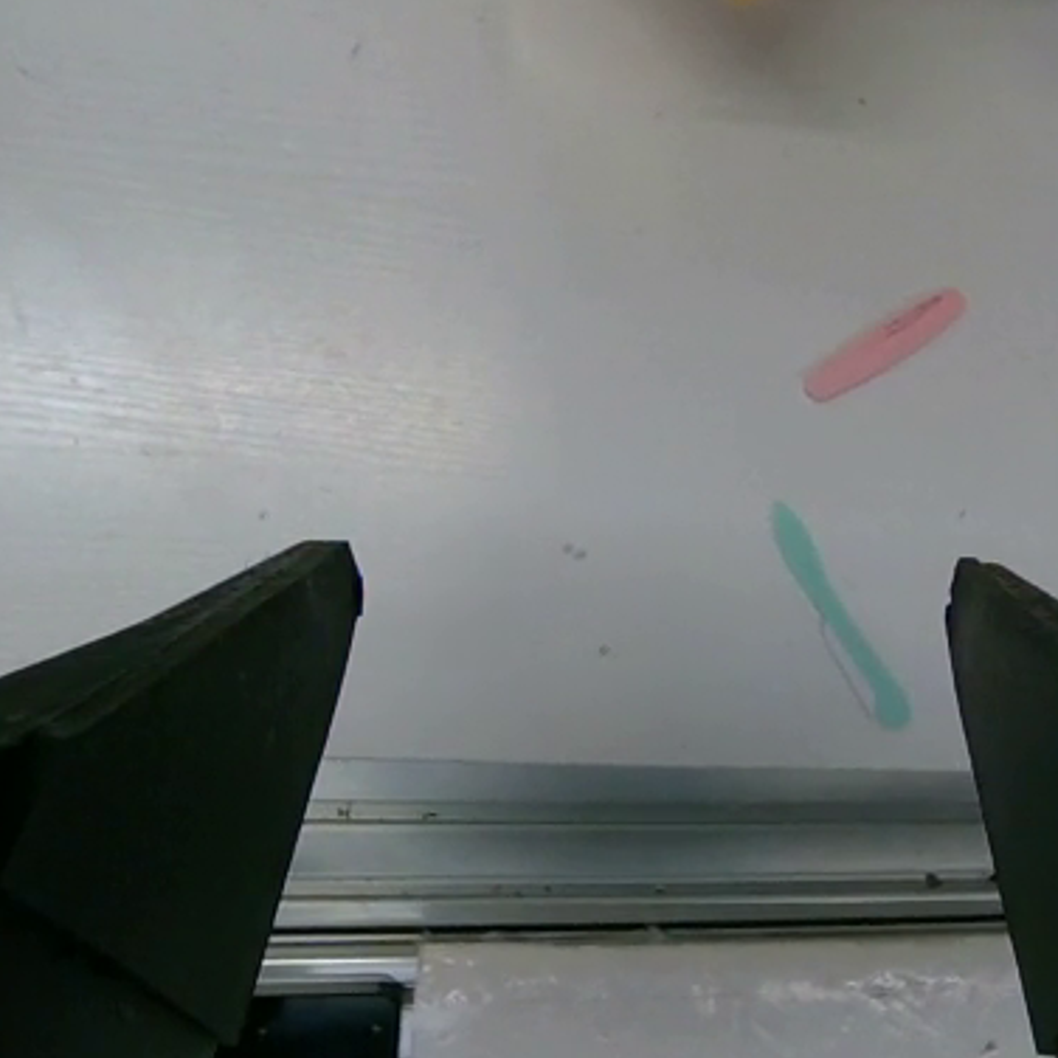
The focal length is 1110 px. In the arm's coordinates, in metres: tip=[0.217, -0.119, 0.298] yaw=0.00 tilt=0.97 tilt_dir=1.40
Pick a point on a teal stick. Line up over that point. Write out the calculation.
Teal stick: at (837, 617)
Spot straight below the gripper: (505, 545)
Error right in the image ≈ 0.135 m
Error up in the image ≈ -0.030 m
Image right, in the arm's axes = (cos(yaw), sin(yaw)) = (cos(0.00), sin(0.00)) = (1.000, 0.000)
Image up, in the arm's axes = (-sin(yaw), cos(yaw)) = (0.000, 1.000)
Move = error right * image right + error up * image up = 0.135 * (1.000, 0.000) + (-0.030) * (0.000, 1.000) = (0.135, -0.030) m
Target = tip + move = (0.217, -0.119) + (0.135, -0.030) = (0.352, -0.149) m
Length of the move = sqrt(0.135^2 + (-0.030)^2) = 0.138 m
Lined up before the move (within 0.02 m)? 0.138 >= 0.02, so no
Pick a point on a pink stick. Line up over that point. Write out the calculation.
Pink stick: at (884, 347)
Spot straight below the gripper: (505, 545)
Error right in the image ≈ 0.155 m
Error up in the image ≈ 0.083 m
Image right, in the arm's axes = (cos(yaw), sin(yaw)) = (cos(0.00), sin(0.00)) = (1.000, 0.000)
Image up, in the arm's axes = (-sin(yaw), cos(yaw)) = (0.000, 1.000)
Move = error right * image right + error up * image up = 0.155 * (1.000, 0.000) + 0.083 * (0.000, 1.000) = (0.155, 0.083) m
Target = tip + move = (0.217, -0.119) + (0.155, 0.083) = (0.372, -0.036) m
Length of the move = sqrt(0.155^2 + 0.083^2) = 0.176 m
Lined up before the move (within 0.02 m)? 0.176 >= 0.02, so no
